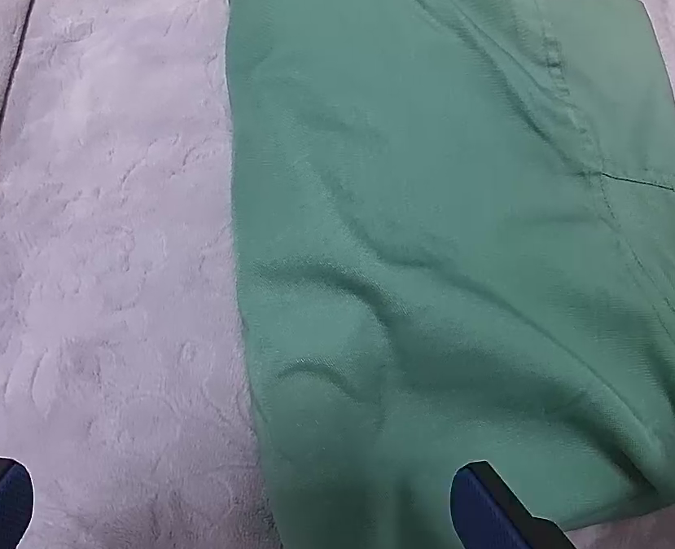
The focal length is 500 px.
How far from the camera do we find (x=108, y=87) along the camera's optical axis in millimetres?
257

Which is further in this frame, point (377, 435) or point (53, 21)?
point (53, 21)

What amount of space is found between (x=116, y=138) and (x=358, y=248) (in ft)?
0.503

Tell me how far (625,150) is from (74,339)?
1.006 ft

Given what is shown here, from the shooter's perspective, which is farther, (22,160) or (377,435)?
(22,160)

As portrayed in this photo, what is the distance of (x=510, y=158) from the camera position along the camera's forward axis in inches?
8.73

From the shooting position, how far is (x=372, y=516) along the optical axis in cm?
17.8

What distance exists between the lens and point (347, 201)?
202 mm

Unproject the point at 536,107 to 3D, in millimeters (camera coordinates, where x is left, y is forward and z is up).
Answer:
(-102, 229, 84)

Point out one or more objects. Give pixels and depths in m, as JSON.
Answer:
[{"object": "cover", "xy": [23, 89], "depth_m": 0.243}]

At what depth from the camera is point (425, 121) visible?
0.710ft

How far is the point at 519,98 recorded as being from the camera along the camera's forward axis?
22.9 centimetres

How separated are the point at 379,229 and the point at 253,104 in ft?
0.269

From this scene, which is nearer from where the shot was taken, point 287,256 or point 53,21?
point 287,256

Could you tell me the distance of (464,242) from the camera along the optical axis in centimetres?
20.6

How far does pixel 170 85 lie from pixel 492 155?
0.578 feet

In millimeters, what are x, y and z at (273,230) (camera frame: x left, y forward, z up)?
(26, 202, 18)

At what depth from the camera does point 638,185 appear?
0.747 feet
